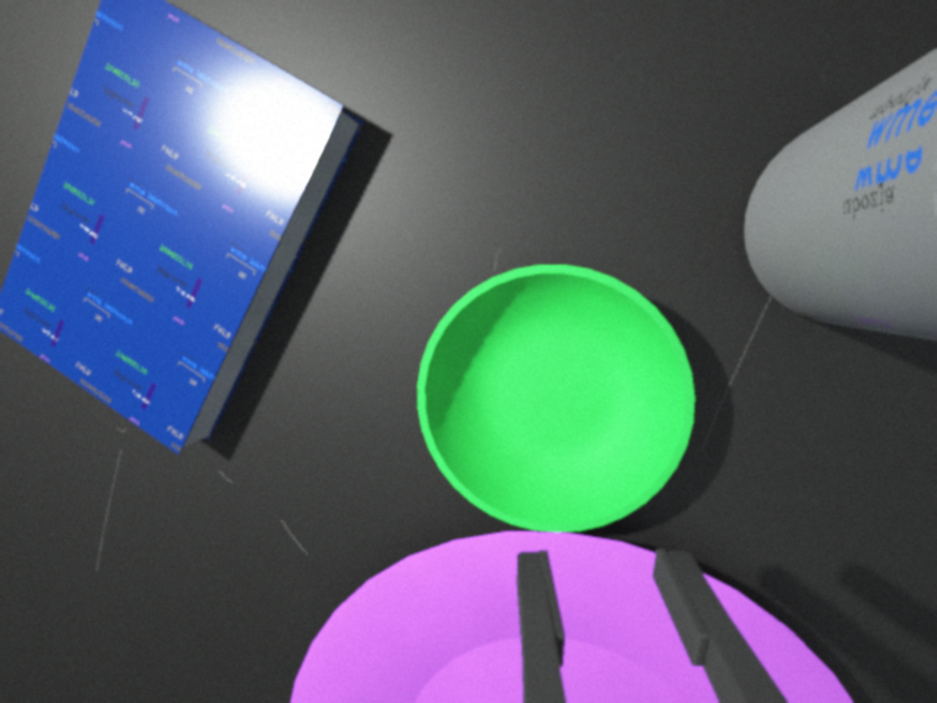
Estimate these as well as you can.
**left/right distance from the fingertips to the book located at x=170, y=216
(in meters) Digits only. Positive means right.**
-0.158

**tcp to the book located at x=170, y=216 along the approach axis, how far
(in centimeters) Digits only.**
13.2

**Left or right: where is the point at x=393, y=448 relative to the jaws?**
left

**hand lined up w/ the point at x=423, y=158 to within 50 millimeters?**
No

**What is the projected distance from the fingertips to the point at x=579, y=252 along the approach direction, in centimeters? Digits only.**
11.5

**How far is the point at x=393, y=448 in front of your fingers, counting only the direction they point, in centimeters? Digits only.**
11.2

